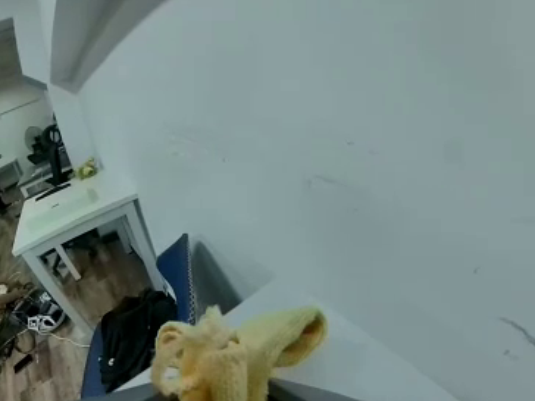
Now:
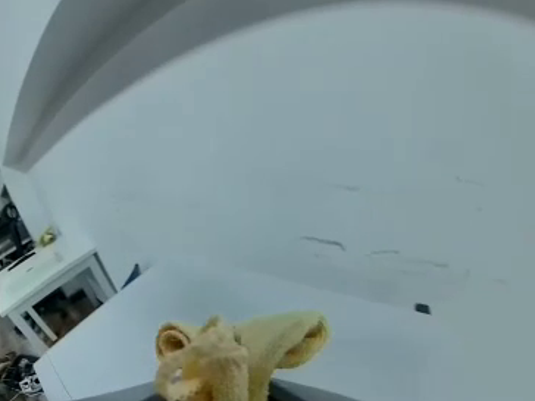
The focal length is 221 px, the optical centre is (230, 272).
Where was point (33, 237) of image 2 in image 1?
[73, 166]
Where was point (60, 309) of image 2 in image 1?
[91, 247]
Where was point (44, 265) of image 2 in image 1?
[74, 203]
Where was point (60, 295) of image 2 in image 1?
[93, 234]
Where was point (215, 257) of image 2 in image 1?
[326, 274]
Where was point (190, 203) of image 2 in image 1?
[320, 173]
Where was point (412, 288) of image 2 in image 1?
out of view
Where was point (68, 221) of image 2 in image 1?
[112, 152]
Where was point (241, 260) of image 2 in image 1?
[375, 299]
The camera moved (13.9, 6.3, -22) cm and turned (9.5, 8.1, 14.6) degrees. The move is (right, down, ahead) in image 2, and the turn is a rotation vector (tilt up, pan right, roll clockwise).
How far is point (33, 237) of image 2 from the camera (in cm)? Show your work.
Same point in image 1: (73, 166)
Lens distortion: too large to triangulate
Estimated depth ≈ 159.5 cm
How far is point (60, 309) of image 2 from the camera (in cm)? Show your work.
Same point in image 1: (91, 247)
Lens distortion: too large to triangulate
Estimated depth ≈ 206.2 cm
